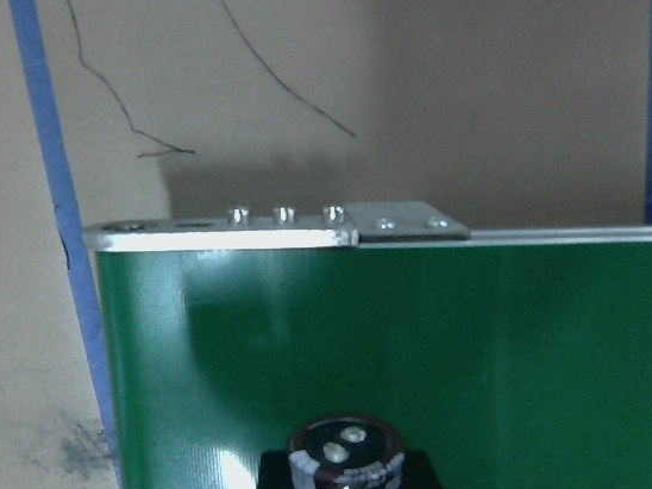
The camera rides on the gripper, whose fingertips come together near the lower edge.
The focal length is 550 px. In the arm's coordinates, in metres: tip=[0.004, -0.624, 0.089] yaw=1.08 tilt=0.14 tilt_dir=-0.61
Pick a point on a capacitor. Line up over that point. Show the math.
Capacitor: at (346, 488)
Spot straight below the gripper: (342, 485)
Gap right in the image ≈ 0.000 m
Gap up in the image ≈ 0.017 m
Image right, in the arm's axes = (cos(yaw), sin(yaw)) = (cos(1.08), sin(1.08)) = (0.471, 0.882)
Image up, in the arm's axes = (-sin(yaw), cos(yaw)) = (-0.882, 0.471)
Move = gap right * image right + gap up * image up = 0.000 * (0.471, 0.882) + 0.017 * (-0.882, 0.471) = (-0.015, 0.008) m
New position = tip + move = (0.004, -0.624) + (-0.015, 0.008) = (-0.011, -0.616) m
Distance to move = sqrt((-0.015)^2 + 0.008^2) = 0.017 m
Lined up to begin with (within 0.02 m)? 0.017 < 0.02, so yes
